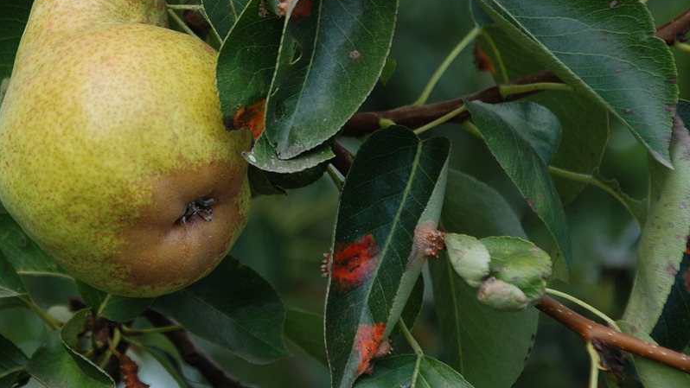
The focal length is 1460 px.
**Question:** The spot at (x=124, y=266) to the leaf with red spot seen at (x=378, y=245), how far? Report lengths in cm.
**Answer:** 6.6 cm

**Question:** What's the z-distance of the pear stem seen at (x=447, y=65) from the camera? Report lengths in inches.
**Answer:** 18.2 in

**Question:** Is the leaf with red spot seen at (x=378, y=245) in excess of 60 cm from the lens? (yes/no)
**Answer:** no

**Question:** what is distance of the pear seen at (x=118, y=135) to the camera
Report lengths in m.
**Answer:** 0.353 m

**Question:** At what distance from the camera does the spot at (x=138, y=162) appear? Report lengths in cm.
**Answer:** 35.4 cm

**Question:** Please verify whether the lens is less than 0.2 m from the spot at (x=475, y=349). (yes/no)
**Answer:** no

